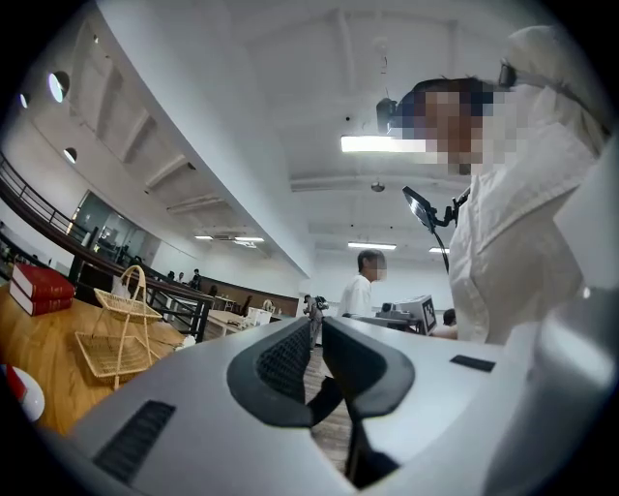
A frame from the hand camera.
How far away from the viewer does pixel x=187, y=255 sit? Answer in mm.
The camera is 5266 mm from pixel x=187, y=255.
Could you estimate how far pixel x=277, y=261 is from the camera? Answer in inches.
215.1 in, roughly.
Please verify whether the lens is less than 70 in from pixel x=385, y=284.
no
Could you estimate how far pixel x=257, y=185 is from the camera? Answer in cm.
Its depth is about 205.4 cm.
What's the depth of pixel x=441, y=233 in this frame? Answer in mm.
Looks like 3379 mm.
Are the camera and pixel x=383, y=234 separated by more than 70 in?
yes
